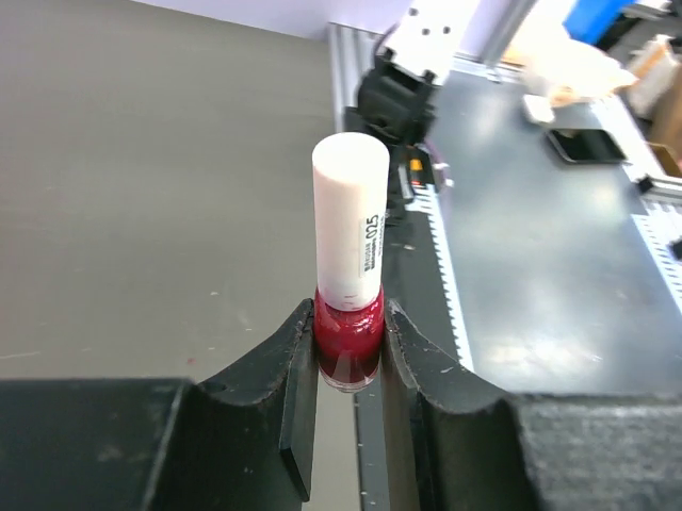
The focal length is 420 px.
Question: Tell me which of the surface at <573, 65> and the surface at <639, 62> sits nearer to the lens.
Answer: surface at <573, 65>

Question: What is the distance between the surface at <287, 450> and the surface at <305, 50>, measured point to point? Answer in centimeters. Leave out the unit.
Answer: 67.2

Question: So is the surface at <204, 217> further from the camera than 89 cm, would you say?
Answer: no

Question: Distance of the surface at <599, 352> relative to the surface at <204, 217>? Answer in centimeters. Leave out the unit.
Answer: 47.3

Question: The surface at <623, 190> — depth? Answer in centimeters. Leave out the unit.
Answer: 66.7

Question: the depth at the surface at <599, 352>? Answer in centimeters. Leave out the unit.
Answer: 48.1

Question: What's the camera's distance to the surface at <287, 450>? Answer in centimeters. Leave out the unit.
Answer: 7.8

